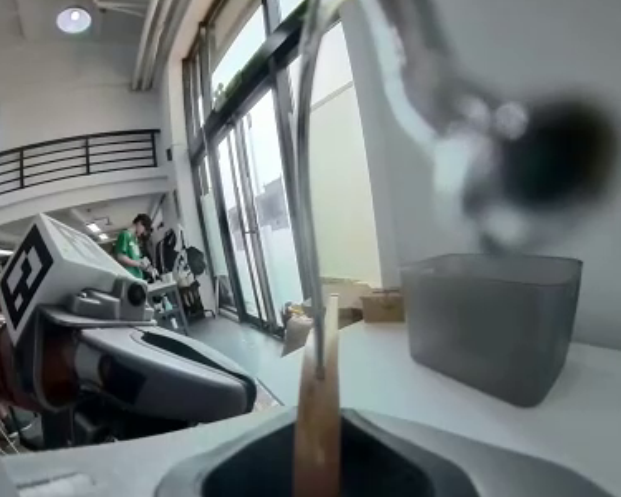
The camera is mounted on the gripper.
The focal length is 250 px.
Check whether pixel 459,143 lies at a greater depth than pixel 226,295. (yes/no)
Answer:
No.
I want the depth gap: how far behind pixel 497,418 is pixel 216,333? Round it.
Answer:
9 ft.
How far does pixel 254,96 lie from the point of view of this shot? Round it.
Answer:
8 ft.
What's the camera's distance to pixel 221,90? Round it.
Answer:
9 ft.
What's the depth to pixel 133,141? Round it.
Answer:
14 ft.
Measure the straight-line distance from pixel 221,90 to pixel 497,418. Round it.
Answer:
11 ft.
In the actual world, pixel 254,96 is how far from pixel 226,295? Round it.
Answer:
9 ft.
